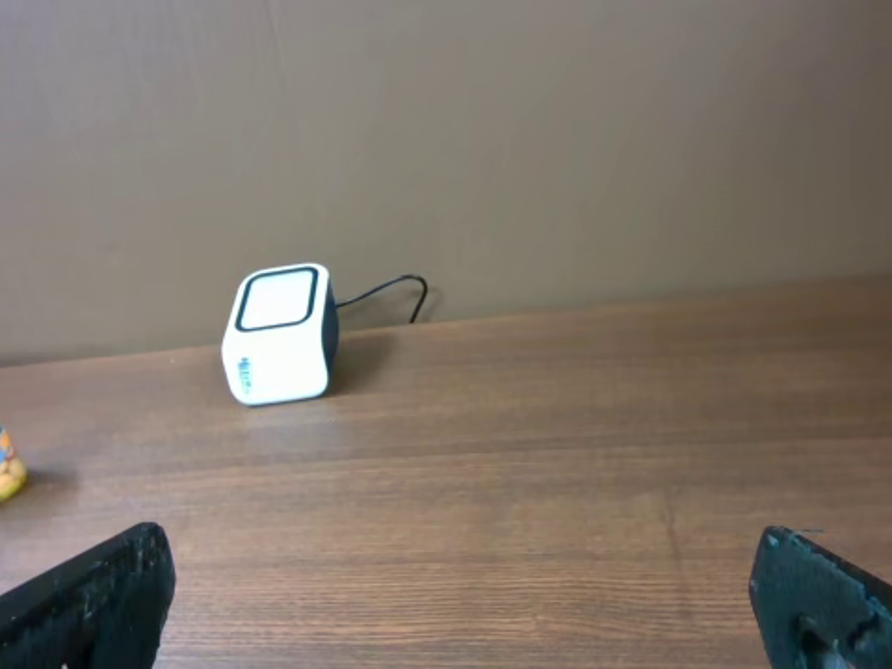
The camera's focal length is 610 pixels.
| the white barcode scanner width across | 0.098 m |
